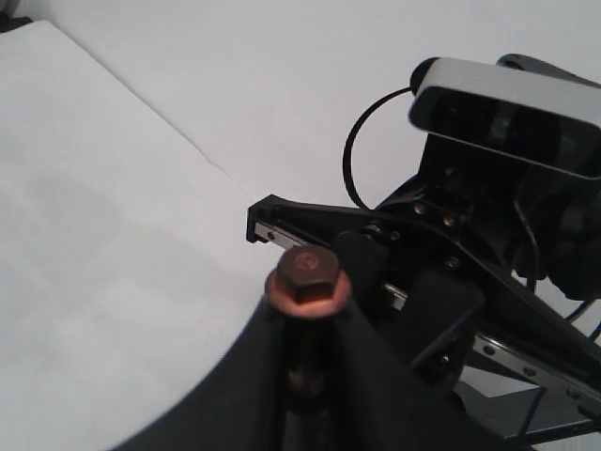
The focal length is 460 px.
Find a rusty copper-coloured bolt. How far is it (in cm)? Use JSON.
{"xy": [307, 287], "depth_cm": 9.8}
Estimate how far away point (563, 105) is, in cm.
14.5
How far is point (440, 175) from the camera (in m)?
0.204
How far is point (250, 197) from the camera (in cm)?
71.5
